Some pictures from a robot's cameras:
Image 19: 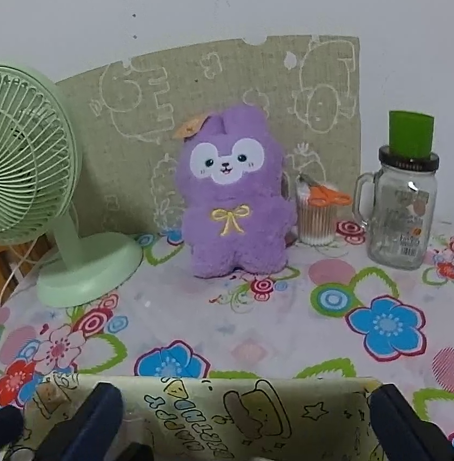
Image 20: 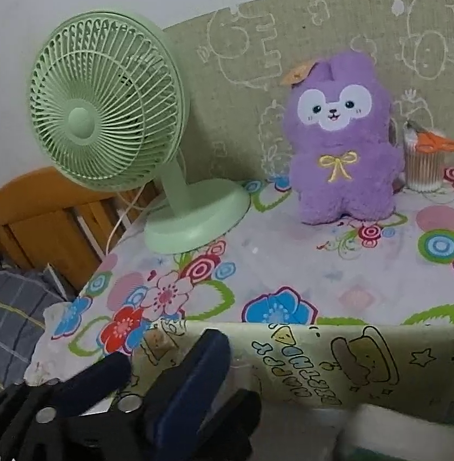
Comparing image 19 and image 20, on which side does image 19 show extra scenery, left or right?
Right.
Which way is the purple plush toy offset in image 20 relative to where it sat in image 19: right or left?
Right.
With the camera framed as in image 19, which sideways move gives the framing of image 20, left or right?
Left.
